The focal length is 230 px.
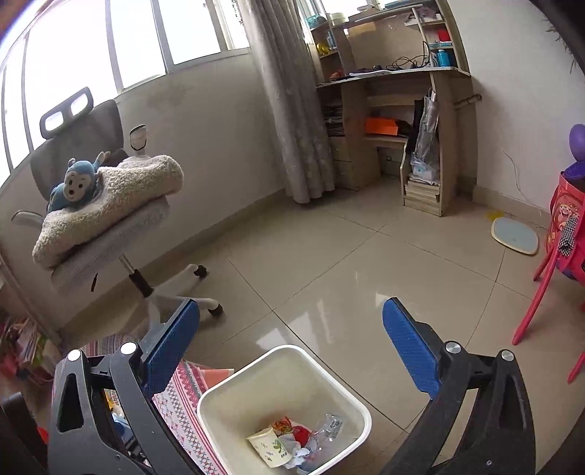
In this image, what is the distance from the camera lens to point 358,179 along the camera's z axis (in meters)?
1.387

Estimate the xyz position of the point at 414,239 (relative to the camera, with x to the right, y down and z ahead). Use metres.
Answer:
(0.535, 0.003, 0.888)

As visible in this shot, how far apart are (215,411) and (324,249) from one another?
808mm

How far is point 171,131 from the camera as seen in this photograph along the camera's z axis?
1.018 meters

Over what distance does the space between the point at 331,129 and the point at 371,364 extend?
127.0 centimetres

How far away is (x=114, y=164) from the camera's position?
2.059ft

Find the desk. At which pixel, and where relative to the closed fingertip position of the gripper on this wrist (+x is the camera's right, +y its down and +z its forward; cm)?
(182, 402), offset (-20.0, 25.9, 16.3)

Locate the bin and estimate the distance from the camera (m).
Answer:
(329, 387), 0.302 m

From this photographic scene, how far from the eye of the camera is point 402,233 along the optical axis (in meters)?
0.947

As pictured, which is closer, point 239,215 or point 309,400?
point 309,400

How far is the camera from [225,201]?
1343 millimetres

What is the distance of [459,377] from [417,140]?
3.476 feet

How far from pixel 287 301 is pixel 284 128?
88.1 centimetres

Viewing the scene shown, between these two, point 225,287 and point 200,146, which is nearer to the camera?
point 225,287

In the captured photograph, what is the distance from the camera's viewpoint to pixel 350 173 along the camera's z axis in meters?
1.355

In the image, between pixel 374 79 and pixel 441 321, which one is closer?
pixel 441 321

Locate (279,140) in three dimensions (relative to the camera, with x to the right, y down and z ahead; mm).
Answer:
(-72, -552, 1176)

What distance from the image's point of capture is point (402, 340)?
0.085 meters

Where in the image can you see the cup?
(268, 447)

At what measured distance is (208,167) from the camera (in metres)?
1.214
